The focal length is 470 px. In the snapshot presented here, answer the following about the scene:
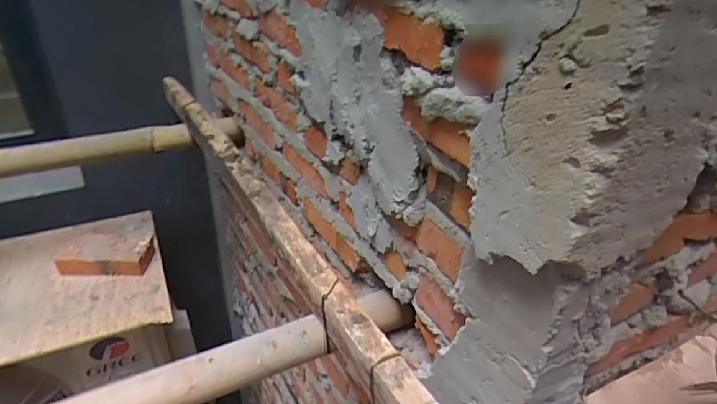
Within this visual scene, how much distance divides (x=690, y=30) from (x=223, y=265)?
141.9 cm

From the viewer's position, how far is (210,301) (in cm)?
156.0

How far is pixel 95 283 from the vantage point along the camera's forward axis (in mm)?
1051

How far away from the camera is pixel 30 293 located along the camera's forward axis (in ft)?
3.333

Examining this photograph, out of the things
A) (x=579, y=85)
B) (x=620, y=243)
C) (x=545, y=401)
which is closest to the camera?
(x=579, y=85)

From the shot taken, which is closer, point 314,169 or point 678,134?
point 678,134

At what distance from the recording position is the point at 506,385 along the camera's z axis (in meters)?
0.481

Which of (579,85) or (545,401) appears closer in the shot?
(579,85)

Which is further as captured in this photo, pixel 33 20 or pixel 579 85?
pixel 33 20

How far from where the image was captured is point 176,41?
3.793 feet

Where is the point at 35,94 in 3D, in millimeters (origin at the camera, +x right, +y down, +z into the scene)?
(-771, -256, 1122)

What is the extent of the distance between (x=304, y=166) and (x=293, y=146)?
0.159ft

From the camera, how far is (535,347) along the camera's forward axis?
0.431m

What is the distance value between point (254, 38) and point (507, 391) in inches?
28.47

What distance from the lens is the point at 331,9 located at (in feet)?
1.948

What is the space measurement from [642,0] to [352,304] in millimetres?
461

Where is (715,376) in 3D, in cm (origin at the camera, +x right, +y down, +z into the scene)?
(46.4, 22.7, 61.1)

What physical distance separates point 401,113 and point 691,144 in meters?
0.265

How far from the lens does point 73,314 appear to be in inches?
38.43

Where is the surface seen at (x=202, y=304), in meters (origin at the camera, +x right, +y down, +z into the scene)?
(-0.518, 0.341, 1.557)

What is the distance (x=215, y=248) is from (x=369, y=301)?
3.065 feet

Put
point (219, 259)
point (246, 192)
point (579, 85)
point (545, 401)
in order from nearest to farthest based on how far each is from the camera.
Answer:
point (579, 85), point (545, 401), point (246, 192), point (219, 259)

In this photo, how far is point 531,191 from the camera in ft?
1.186
